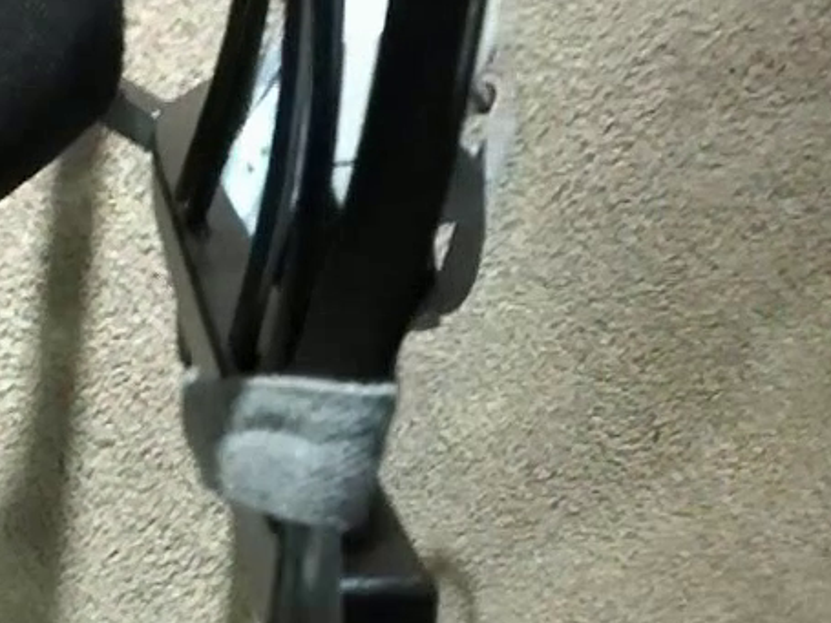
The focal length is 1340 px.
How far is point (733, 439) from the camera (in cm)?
118.5
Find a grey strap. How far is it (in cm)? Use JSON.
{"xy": [284, 432], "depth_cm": 23.5}
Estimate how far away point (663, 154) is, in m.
1.081
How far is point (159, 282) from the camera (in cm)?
111.2
